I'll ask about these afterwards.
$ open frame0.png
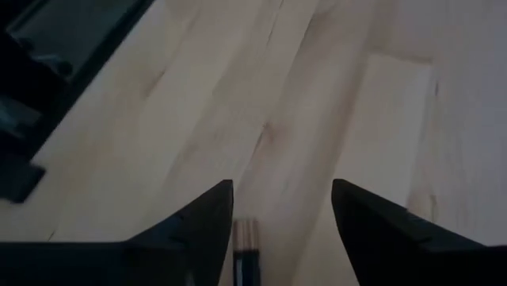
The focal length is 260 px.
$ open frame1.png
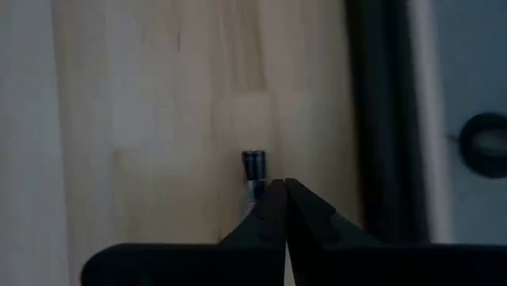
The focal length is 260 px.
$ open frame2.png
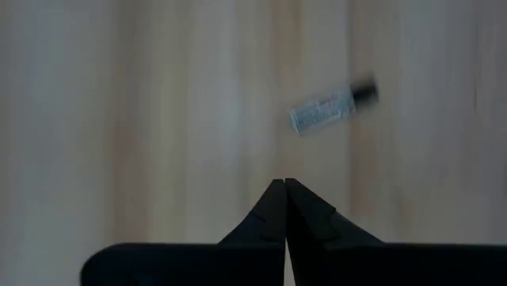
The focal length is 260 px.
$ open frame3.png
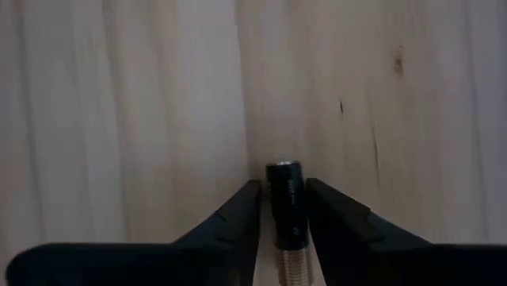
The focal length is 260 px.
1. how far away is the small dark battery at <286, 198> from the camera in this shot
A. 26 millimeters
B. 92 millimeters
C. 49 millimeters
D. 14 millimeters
B
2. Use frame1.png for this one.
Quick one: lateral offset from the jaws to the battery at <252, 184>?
Left 12 millimeters.
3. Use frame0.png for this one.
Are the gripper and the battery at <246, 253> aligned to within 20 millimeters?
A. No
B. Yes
A
